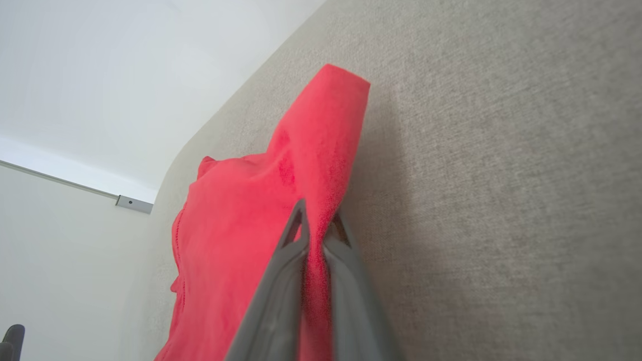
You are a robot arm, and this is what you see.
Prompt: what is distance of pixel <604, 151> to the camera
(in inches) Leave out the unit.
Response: 3.1

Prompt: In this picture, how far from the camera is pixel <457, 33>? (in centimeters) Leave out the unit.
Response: 13.8

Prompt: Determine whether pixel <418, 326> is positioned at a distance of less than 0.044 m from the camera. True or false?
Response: false

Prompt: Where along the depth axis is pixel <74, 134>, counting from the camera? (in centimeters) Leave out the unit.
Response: 79.4

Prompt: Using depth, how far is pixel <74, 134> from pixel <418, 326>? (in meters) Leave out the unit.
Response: 1.038

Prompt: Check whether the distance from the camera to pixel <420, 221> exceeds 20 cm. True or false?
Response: false

